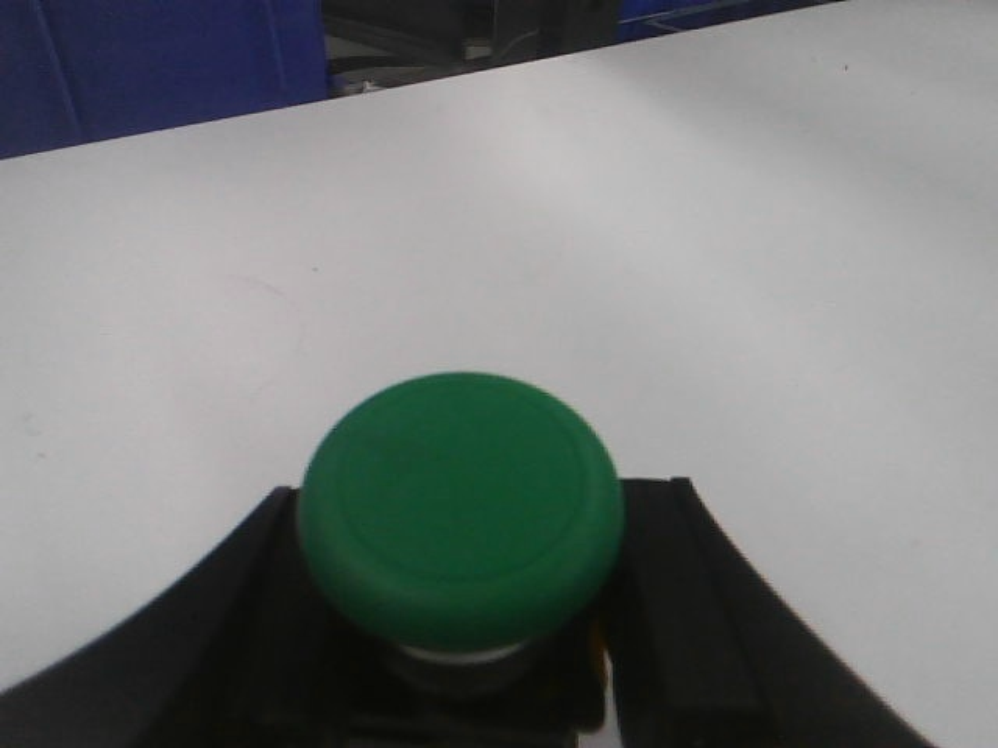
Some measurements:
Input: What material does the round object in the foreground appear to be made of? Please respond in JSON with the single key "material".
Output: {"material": "plastic"}
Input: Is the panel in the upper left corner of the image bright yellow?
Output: No, the panel in the upper left corner is dark blue.
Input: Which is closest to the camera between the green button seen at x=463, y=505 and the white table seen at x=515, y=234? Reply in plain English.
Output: The green button is nearer.
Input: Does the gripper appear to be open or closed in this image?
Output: The gripper appears to be at least partly open, with its two dark fingers set apart on either side of a round object.
